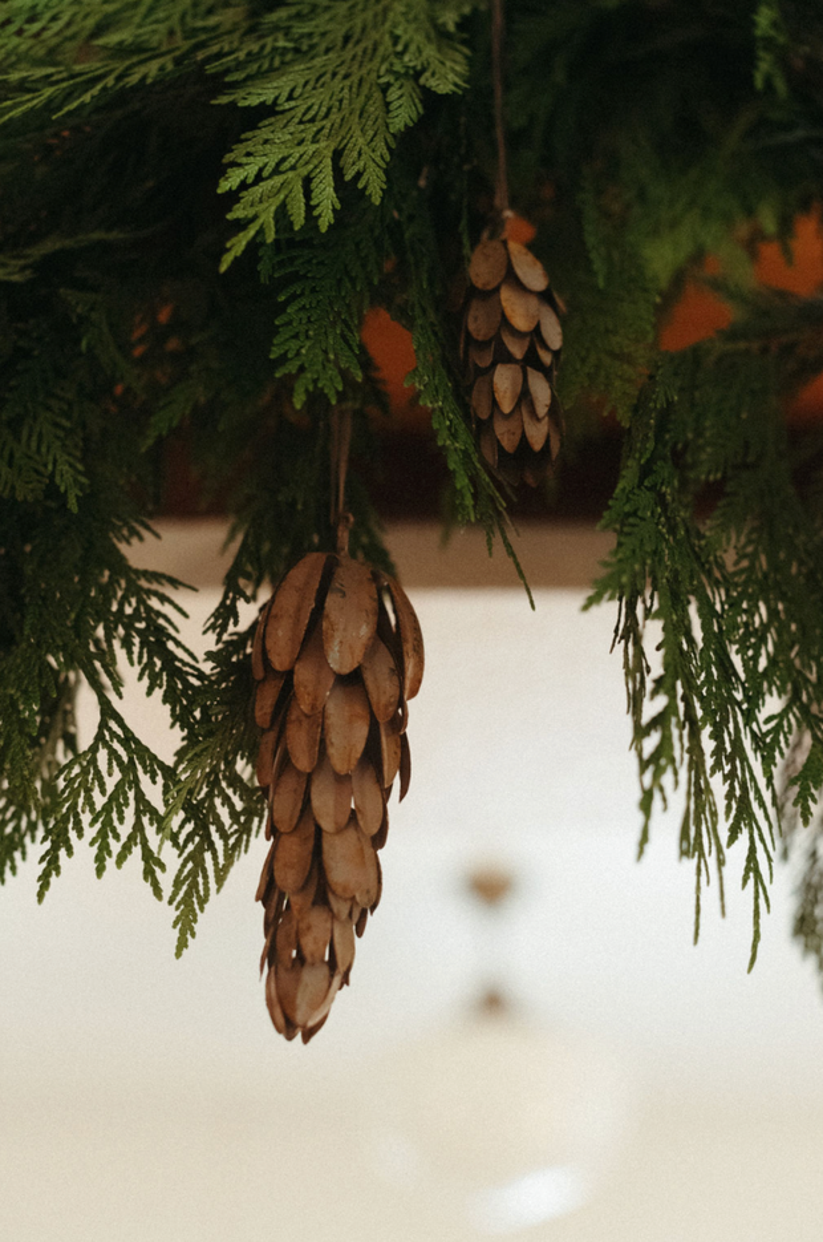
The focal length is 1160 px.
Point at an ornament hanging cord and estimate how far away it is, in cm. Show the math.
Position in the image: (340, 476)
Edges: (339, 407), (341, 555)
Size in the image = sqrt((341 - 339)^2 + (555 - 407)^2) = 148 px
True size ≈ 4.5 cm
Distance = focal length * true size / size in the image = 1160 * 4.5 / 148 = 35.3 cm
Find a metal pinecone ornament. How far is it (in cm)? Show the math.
Position in the image: (328, 769)
Edges: (304, 1040), (344, 538)
Size in the image = sqrt((344 - 304)^2 + (1040 - 538)^2) = 504 px
True size ≈ 13.8 cm
Distance = focal length * true size / size in the image = 1160 * 13.8 / 504 = 31.8 cm
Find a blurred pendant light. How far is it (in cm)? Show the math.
Position in the image: (494, 1105)
Edges: (491, 1233), (499, 869)
Size in the image = sqrt((499 - 491)^2 + (1233 - 869)^2) = 364 px
True size ≈ 43.6 cm
Distance = focal length * true size / size in the image = 1160 * 43.6 / 364 = 138.9 cm
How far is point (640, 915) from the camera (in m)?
1.290
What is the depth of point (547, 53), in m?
0.426
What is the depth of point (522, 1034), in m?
1.401
